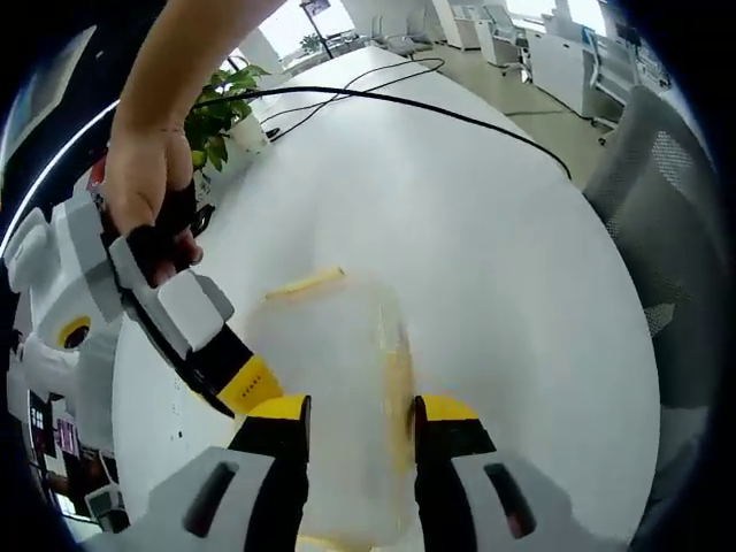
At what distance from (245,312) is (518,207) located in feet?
1.083

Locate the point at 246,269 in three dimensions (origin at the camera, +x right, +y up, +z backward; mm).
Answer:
(-161, 22, -310)

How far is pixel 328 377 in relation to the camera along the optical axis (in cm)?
20.2

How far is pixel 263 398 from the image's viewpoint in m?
0.102

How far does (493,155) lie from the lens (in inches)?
9.47

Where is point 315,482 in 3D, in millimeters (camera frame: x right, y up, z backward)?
(-42, -174, -160)

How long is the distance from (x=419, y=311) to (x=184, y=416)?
357 mm

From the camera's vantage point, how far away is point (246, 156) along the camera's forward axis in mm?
458

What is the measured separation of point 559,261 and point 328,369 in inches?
9.12

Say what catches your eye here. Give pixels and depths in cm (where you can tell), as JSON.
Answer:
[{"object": "potted plant", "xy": [230, 109], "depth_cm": 37.0}, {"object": "black cable", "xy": [455, 115]}, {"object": "container", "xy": [340, 404], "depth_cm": 18.7}, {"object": "white table", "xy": [482, 230], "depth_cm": 20.7}, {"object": "grey mesh chair", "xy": [661, 219]}]

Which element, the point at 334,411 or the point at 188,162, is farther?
the point at 334,411

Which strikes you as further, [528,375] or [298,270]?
[298,270]

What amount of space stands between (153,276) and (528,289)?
0.247 metres

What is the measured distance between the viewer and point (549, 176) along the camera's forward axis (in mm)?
200

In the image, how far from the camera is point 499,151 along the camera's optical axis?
0.790 feet

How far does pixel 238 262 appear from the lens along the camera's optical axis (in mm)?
324

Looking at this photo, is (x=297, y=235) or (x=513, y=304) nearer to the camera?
(x=513, y=304)

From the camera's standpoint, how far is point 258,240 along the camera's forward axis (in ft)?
1.075
